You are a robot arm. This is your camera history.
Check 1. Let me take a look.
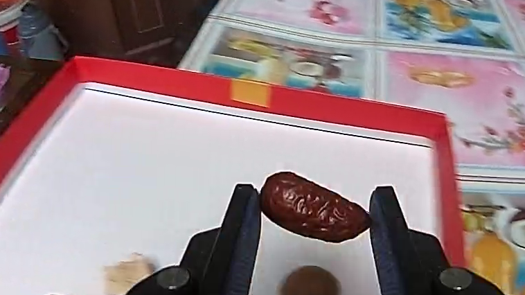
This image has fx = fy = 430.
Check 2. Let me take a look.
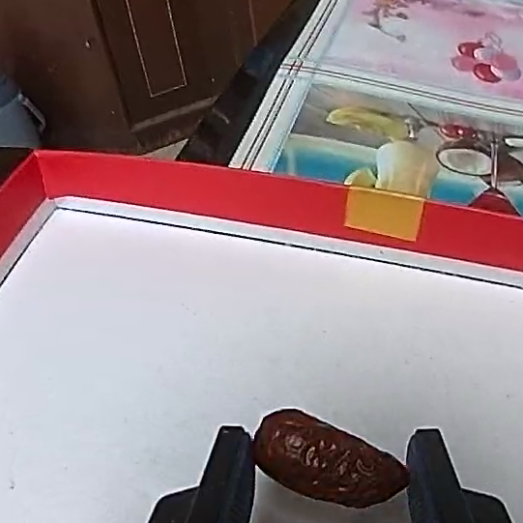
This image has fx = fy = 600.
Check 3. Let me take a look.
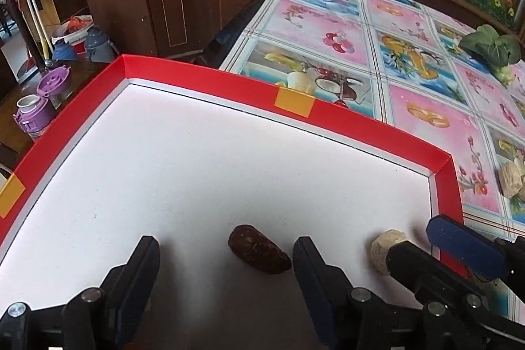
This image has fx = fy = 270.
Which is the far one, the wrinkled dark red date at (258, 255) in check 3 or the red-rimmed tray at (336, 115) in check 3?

the red-rimmed tray

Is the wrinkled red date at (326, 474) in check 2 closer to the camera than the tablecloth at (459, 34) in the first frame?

yes

